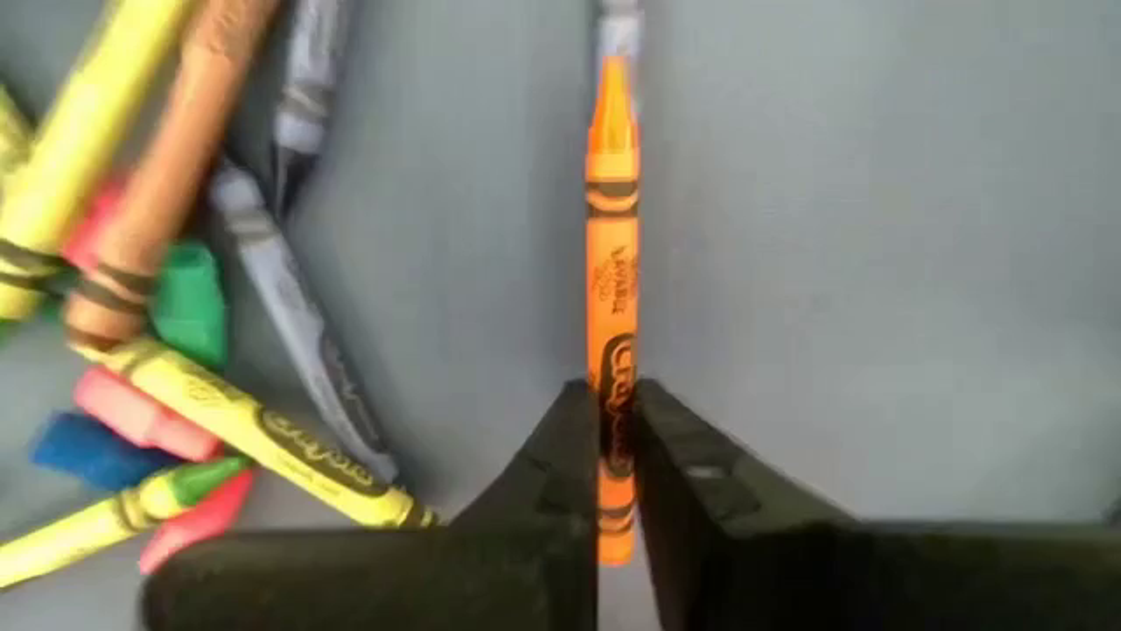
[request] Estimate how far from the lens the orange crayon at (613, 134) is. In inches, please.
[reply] approx. 4 inches
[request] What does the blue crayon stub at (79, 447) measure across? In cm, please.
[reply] approx. 1 centimetre
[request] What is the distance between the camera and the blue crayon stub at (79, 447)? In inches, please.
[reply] approx. 4 inches
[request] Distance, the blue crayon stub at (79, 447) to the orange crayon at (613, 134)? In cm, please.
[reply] approx. 11 centimetres
